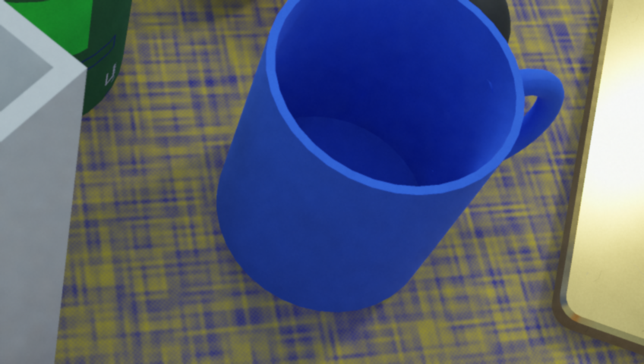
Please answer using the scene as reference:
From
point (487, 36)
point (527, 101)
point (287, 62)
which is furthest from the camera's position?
point (527, 101)

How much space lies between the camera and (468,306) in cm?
46.2

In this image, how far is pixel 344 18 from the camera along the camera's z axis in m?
0.420

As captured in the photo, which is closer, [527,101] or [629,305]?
[629,305]

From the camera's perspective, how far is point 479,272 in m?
0.471

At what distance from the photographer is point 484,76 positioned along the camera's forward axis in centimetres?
41.0

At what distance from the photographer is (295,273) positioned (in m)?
0.422

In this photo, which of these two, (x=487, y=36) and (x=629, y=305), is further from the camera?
(x=629, y=305)

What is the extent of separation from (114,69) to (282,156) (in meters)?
0.111

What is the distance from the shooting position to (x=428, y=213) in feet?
1.232

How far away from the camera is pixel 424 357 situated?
1.466 ft

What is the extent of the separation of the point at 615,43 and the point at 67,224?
33.4 cm

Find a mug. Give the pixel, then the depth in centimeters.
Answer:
[381, 124], 47.8 centimeters

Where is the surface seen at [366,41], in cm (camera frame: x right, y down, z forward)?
(1.7, -5.4, 43.5)

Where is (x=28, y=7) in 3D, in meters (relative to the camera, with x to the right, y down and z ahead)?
(-0.096, -0.057, 0.373)

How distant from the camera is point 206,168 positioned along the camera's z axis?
46.3 centimetres

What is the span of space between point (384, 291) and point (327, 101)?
0.279 ft

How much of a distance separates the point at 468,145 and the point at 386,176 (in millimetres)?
57
